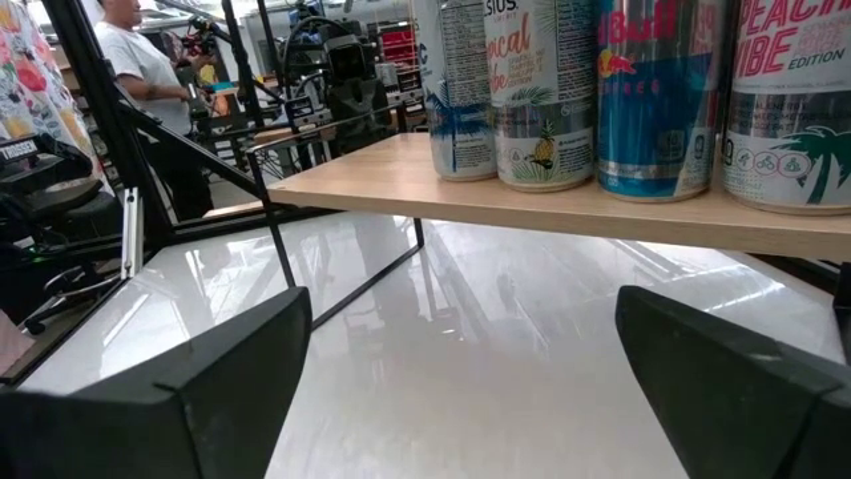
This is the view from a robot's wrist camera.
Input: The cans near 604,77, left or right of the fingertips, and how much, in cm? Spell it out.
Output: Right by eight centimetres.
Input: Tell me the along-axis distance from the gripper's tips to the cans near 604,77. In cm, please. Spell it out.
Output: Twelve centimetres.
